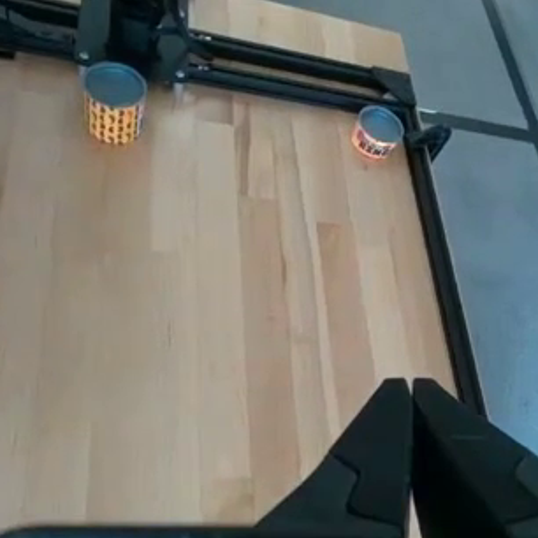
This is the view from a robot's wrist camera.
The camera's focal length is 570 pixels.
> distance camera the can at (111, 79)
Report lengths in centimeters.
60.6 centimeters
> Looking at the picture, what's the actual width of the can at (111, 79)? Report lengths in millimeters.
58 millimeters
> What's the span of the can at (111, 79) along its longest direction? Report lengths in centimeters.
8.3 centimeters
